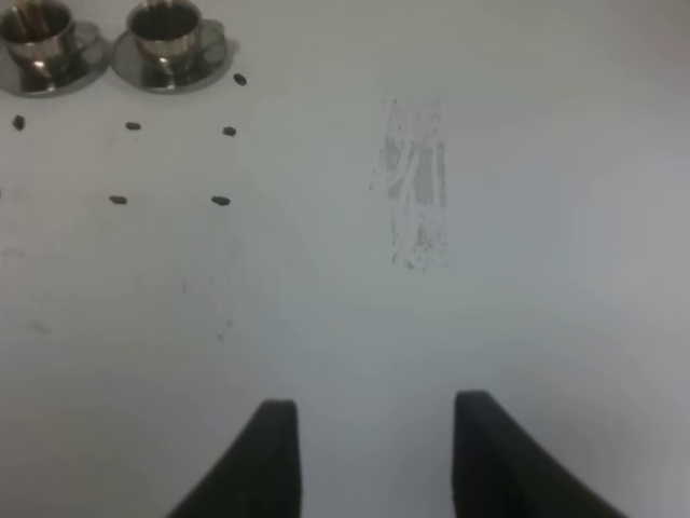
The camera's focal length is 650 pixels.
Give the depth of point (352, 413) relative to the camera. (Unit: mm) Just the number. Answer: 369
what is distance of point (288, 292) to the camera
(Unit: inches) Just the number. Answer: 16.4
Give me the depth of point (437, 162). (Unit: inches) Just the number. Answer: 19.1
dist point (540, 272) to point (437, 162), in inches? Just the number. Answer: 4.5
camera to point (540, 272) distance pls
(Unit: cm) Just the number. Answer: 42.7
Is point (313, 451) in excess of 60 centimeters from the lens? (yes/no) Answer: No
